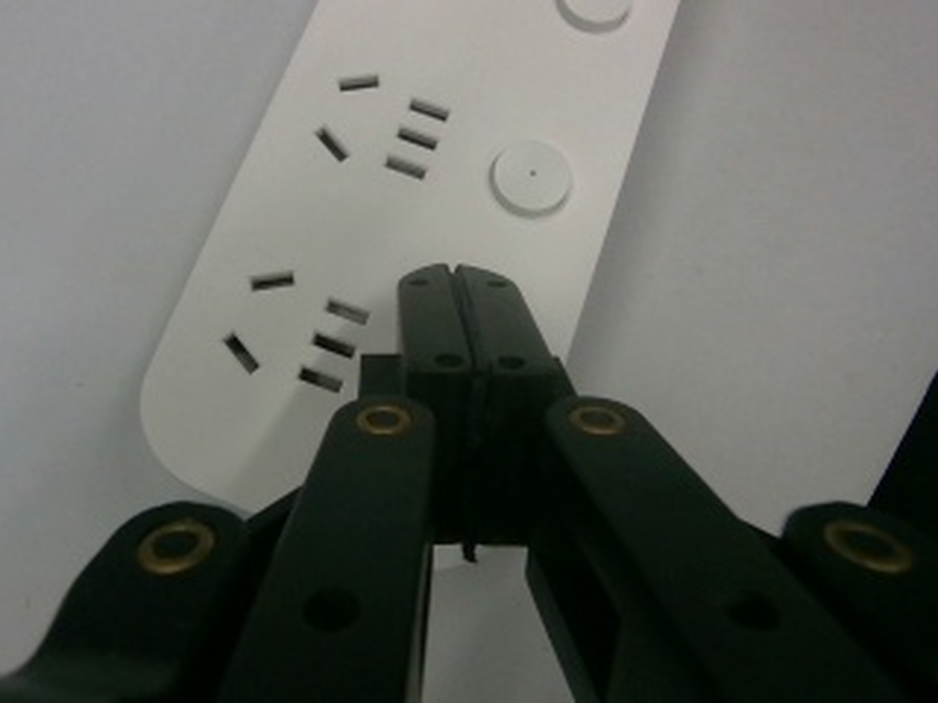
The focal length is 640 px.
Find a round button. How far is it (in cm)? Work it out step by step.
Pixel: (529, 174)
Edges: (504, 152), (558, 206)
Span in the image = √((558 − 504)² + (206 − 152)²) = 76 px
Real span ≈ 1.4 cm
Distance from the camera = focal length × real span ÷ span in the image = 640 × 1.4 ÷ 76 = 11.8 cm
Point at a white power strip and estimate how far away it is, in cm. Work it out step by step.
Pixel: (441, 153)
Edges: (244, 162), (581, 307)
Span in the image = √((581 − 244)² + (307 − 162)²) = 367 px
Real span ≈ 6.7 cm
Distance from the camera = focal length × real span ÷ span in the image = 640 × 6.7 ÷ 367 = 11.7 cm
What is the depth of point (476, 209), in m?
0.12
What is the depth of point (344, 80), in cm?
12.2
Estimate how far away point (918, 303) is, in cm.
14.9
